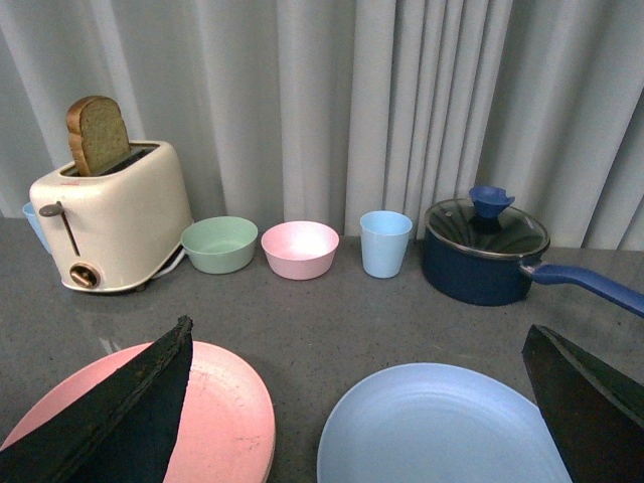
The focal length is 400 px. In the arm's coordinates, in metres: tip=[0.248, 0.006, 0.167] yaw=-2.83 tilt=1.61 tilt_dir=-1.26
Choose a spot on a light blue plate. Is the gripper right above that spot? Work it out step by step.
Light blue plate: pixel (443, 428)
Spot straight below the gripper: below the picture
Gap right in the picture: about 0.099 m
Gap up in the picture: about 0.178 m
Picture right, in the arm's axes = (cos(yaw), sin(yaw)) = (cos(-2.83), sin(-2.83)) = (-0.952, -0.307)
Picture up, in the arm's axes = (-sin(yaw), cos(yaw)) = (0.307, -0.952)
Move = gap right * picture right + gap up * picture up = 0.099 * (-0.952, -0.307) + 0.178 * (0.307, -0.952) = (-0.040, -0.200) m
Goal = tip + move = (0.248, 0.006) + (-0.040, -0.200) = (0.208, -0.194) m
Length of the move = sqrt((-0.040)^2 + (-0.200)^2) = 0.204 m
Lined up (within 0.02 m)? 0.204 >= 0.02, so no
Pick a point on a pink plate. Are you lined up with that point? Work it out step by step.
Pink plate: pixel (216, 413)
Spot straight below the gripper: below the picture
Gap right in the picture: about -0.119 m
Gap up in the picture: about 0.189 m
Picture right, in the arm's axes = (cos(yaw), sin(yaw)) = (cos(-2.83), sin(-2.83)) = (-0.952, -0.307)
Picture up, in the arm's axes = (-sin(yaw), cos(yaw)) = (0.307, -0.952)
Move = gap right * picture right + gap up * picture up = -0.119 * (-0.952, -0.307) + 0.189 * (0.307, -0.952) = (0.171, -0.143) m
Goal = tip + move = (0.248, 0.006) + (0.171, -0.143) = (0.419, -0.137) m
Length of the move = sqrt(0.171^2 + (-0.143)^2) = 0.223 m
Lined up (within 0.02 m)? 0.223 >= 0.02, so no
